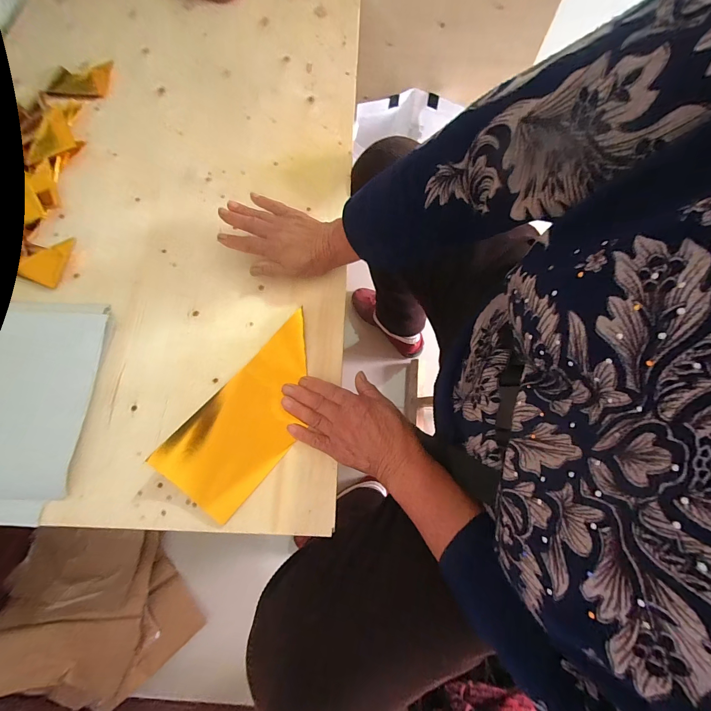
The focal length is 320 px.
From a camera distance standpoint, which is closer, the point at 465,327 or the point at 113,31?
the point at 465,327

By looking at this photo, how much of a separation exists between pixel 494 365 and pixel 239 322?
0.32 m

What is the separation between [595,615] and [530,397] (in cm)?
11.6

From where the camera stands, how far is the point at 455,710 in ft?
1.21

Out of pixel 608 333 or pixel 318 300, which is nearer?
pixel 608 333

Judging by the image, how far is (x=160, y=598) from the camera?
691mm

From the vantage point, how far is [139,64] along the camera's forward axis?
1.913ft

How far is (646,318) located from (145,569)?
0.95 meters

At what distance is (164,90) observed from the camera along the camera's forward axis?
56.3cm

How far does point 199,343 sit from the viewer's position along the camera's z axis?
0.42m

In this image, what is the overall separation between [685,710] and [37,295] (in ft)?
2.22

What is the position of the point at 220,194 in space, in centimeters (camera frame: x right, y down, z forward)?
(-20.5, -24.3, 49.0)

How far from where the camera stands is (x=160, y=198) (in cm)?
48.8

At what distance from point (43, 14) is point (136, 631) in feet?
4.01

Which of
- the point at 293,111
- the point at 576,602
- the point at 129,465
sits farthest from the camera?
the point at 293,111

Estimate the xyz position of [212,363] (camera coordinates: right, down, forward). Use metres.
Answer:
(-0.183, 0.010, 0.413)

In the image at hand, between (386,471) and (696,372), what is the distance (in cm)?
25.5

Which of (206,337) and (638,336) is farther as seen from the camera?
(206,337)

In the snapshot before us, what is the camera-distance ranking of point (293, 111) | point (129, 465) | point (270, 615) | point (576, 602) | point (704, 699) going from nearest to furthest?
point (704, 699)
point (576, 602)
point (270, 615)
point (129, 465)
point (293, 111)

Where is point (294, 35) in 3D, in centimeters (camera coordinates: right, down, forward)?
(-11.3, -59.4, 60.1)

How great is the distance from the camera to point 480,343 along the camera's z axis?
1.006ft

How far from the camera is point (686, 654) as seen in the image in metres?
0.13

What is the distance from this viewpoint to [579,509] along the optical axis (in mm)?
172
